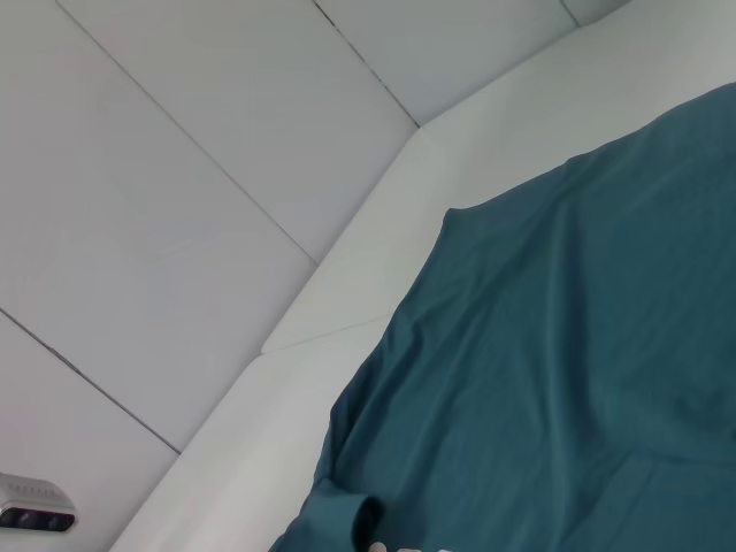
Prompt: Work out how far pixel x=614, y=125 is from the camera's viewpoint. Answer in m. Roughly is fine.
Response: It's about 0.74 meters away.

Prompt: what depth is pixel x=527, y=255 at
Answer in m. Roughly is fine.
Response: Pixel x=527, y=255 sits about 0.65 meters away.

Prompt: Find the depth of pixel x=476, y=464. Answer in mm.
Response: Roughly 483 millimeters from the viewpoint.

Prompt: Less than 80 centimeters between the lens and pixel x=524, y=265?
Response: yes

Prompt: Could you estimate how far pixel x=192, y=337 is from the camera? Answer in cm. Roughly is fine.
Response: I'd estimate 104 centimeters.

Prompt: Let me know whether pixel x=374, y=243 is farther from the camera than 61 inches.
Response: no

